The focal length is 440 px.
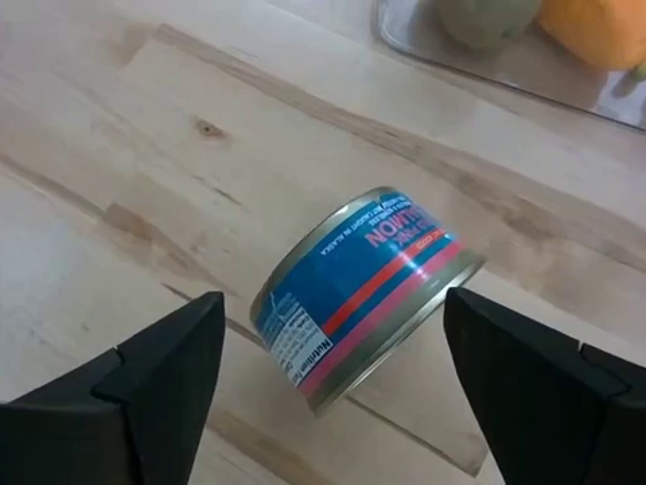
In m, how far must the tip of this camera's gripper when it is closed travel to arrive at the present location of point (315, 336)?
0.030

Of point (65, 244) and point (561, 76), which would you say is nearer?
point (65, 244)

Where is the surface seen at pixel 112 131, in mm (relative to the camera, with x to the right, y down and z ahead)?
(-119, -63, 240)

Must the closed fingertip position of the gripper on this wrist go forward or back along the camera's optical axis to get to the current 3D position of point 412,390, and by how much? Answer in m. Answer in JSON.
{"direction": "forward", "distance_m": 0.093}

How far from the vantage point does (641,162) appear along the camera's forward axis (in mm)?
235

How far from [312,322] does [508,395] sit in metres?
0.066

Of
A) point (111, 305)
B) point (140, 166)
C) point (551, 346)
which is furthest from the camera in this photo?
point (140, 166)

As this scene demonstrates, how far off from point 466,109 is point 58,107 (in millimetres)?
232

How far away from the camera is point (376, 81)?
249 mm

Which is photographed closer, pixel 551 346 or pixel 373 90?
pixel 551 346

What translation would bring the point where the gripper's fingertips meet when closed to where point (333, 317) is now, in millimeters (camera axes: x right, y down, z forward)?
(-3, 5, 24)

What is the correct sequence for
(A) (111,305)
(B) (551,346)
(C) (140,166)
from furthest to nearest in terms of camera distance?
(C) (140,166) > (A) (111,305) > (B) (551,346)

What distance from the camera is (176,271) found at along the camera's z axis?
0.714 ft

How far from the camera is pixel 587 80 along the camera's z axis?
24.5 cm

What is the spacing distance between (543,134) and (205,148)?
183mm

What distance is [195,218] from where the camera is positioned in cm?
22.6

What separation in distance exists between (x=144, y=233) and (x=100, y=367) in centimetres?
17.0

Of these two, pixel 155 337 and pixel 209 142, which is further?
pixel 209 142

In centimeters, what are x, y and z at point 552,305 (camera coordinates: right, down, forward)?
(10.9, 3.0, 21.4)

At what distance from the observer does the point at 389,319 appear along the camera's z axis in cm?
12.9

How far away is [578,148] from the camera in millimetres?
237

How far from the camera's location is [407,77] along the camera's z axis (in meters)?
0.250

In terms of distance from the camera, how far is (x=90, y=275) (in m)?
0.217

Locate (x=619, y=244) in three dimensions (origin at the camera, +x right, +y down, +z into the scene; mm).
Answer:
(147, 1, 222)

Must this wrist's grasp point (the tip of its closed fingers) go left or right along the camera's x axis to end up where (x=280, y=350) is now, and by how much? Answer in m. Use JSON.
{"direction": "left", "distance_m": 0.020}

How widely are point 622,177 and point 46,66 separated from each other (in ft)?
1.083

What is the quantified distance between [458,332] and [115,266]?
0.180 metres
